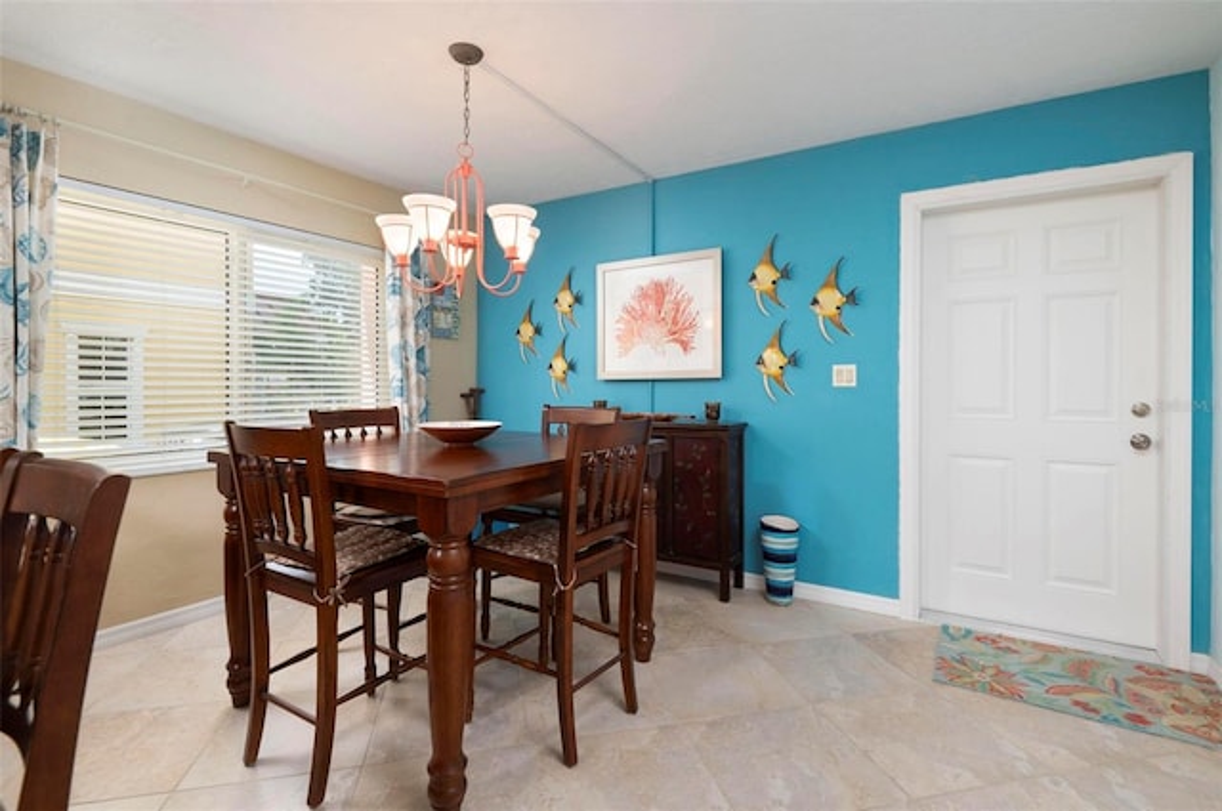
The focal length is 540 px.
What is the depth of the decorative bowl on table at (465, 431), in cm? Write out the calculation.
Endpoints: (419, 429), (502, 425)
True size ≈ 31.6 cm
Apparent size = √((502 − 419)² + (429 − 425)²) = 83 px
Distance from the camera = focal length × true size / apparent size = 540 × 31.6 / 83 = 205.6 cm
